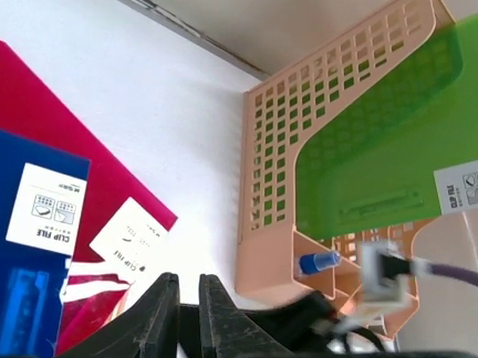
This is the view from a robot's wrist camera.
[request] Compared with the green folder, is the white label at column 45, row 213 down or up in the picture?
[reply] Down.
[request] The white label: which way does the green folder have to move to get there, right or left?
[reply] Left.
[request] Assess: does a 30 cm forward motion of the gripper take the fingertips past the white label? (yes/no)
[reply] Yes.
